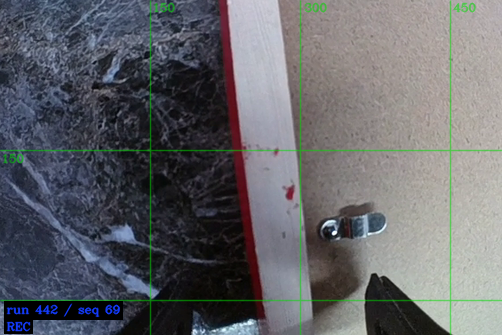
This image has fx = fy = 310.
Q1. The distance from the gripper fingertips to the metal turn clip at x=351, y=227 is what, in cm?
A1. 3.4 centimeters

